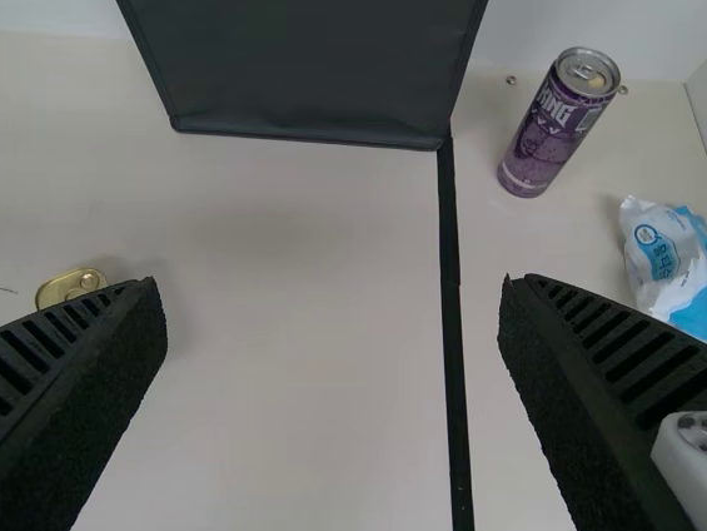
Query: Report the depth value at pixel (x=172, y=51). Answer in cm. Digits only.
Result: 43.8
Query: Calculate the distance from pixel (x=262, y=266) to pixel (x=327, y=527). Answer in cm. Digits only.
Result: 23.2
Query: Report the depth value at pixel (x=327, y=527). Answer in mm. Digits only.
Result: 385
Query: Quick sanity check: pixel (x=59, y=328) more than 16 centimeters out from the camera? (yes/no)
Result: no
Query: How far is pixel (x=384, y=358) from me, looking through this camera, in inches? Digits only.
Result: 17.4
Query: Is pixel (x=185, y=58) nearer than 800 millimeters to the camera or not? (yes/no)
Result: yes
